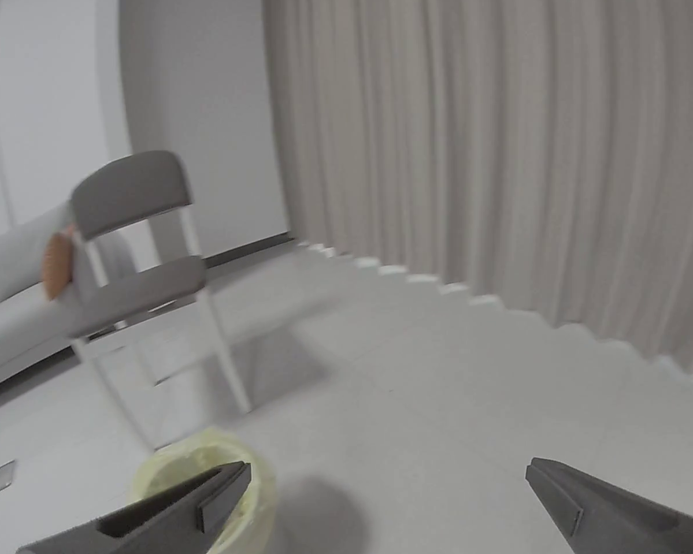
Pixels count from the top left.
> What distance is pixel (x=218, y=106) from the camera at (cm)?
209.8cm
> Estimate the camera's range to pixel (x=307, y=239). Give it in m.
2.458m
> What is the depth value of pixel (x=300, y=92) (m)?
1.921m
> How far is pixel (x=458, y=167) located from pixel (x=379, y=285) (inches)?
27.7in
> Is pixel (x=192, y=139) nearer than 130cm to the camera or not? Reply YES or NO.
NO
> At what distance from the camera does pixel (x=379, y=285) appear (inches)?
61.9in
